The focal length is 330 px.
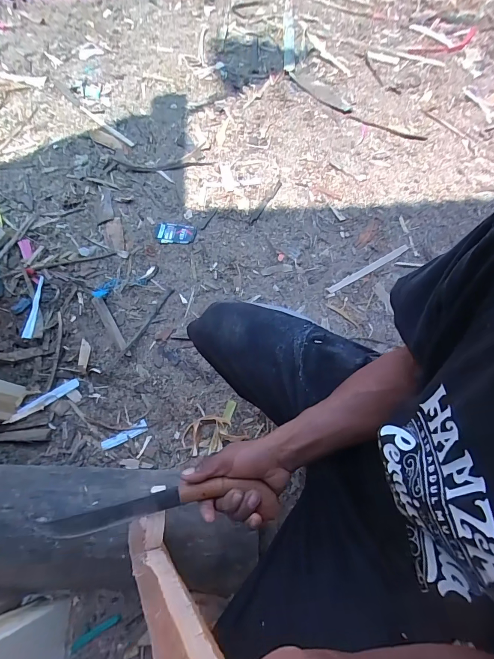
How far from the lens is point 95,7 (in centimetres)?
153.9

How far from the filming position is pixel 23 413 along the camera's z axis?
77.4 cm

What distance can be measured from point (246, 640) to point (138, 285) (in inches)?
29.94

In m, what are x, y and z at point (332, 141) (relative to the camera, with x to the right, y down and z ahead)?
(0.283, -0.623, 1.104)

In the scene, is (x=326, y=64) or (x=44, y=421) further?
(x=326, y=64)

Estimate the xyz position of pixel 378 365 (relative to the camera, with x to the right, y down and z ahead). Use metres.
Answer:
(0.178, 0.048, 0.450)

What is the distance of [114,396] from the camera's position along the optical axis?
783 millimetres

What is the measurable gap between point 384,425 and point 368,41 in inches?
59.77

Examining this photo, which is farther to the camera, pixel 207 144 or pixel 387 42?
pixel 387 42

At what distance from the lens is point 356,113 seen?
3.803 feet

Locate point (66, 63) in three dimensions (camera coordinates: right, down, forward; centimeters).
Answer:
(-73.4, -108.2, 135.5)

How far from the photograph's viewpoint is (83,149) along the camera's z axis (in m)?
1.120

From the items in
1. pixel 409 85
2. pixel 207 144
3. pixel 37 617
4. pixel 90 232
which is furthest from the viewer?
pixel 409 85

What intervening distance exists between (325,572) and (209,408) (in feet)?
1.338

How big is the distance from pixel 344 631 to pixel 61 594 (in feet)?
1.829

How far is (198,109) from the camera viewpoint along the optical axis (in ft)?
3.839

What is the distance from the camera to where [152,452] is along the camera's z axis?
0.727 meters

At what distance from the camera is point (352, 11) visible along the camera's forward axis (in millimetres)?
1326

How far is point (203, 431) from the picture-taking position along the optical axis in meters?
0.750

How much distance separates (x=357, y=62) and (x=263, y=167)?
0.632 m

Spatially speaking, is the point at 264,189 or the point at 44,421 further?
the point at 264,189

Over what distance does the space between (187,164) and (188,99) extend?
35.3 centimetres

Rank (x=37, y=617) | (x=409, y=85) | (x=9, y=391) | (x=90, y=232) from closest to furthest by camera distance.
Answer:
(x=37, y=617), (x=9, y=391), (x=90, y=232), (x=409, y=85)
